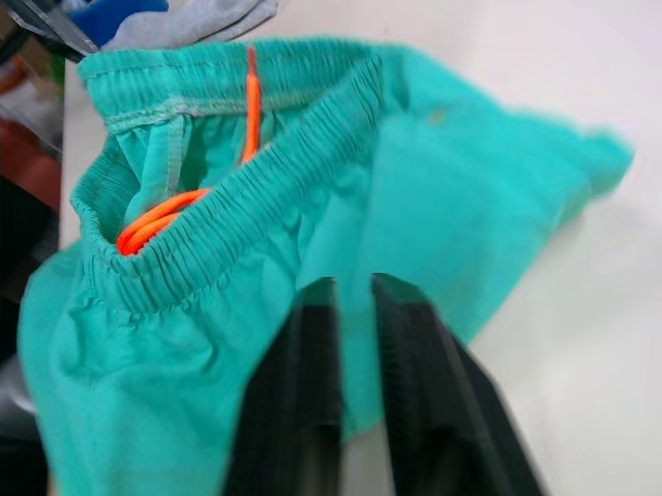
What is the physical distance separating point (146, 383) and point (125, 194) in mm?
102

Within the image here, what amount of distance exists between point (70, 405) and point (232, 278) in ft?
0.218

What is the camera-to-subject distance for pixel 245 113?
0.189 metres

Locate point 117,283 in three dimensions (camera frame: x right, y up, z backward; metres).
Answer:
(-0.074, -0.014, -0.140)

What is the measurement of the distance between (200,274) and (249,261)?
0.060 ft

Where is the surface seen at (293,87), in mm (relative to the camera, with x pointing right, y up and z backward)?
(-18, 75, -192)

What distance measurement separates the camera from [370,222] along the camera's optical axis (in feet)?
0.480

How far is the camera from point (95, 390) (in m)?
0.129

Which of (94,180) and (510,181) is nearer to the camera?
(510,181)

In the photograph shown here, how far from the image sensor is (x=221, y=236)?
14.8cm

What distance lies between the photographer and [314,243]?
0.490ft

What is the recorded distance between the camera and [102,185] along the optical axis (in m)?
0.190

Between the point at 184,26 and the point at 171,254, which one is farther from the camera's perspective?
the point at 184,26

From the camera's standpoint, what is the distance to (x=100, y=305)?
5.80 inches

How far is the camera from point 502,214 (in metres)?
0.132

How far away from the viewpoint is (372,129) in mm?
171

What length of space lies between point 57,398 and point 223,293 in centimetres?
6.6

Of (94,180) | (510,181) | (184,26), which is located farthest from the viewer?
(184,26)

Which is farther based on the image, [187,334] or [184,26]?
[184,26]

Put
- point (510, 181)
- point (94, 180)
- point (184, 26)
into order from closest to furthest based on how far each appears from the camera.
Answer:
1. point (510, 181)
2. point (94, 180)
3. point (184, 26)

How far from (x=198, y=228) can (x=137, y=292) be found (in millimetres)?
31

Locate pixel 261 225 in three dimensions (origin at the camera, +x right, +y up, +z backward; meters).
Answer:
(-0.026, 0.007, -0.154)

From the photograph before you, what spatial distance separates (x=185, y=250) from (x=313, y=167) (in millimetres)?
58
